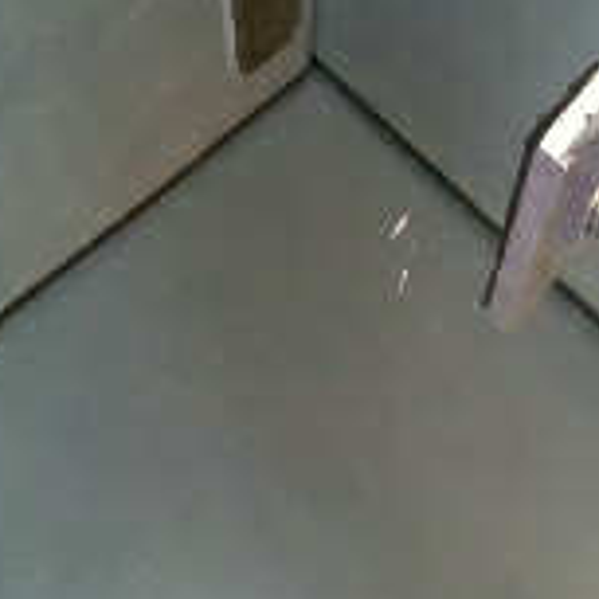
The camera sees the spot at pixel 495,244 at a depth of 365mm.
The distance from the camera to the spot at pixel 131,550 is 293mm.
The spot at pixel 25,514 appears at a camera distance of 303mm.
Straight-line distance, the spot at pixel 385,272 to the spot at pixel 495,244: 69mm.
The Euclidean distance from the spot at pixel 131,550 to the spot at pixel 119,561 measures 6mm.
